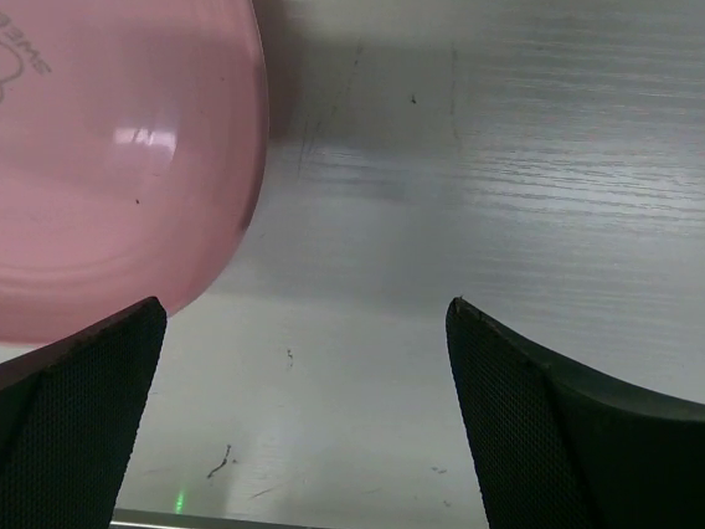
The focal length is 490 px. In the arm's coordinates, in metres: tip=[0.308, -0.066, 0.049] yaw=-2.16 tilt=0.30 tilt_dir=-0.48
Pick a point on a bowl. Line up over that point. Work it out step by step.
Bowl: at (86, 159)
Going straight down, the gripper lands at: (309, 236)
Offset right in the image ≈ -0.078 m
Offset up in the image ≈ 0.030 m
Image right, in the arm's axes = (cos(yaw), sin(yaw)) = (cos(-2.16), sin(-2.16)) = (-0.556, -0.831)
Image up, in the arm's axes = (-sin(yaw), cos(yaw)) = (0.831, -0.556)
Move = offset right × image right + offset up × image up = -0.078 × (-0.556, -0.831) + 0.030 × (0.831, -0.556) = (0.068, 0.048) m
New position = tip + move = (0.308, -0.066) + (0.068, 0.048) = (0.376, -0.018) m
Length of the move = √(0.068² + 0.048²) = 0.083 m
Lined up before moving (within 0.02 m)? 0.083 ≥ 0.02, so no
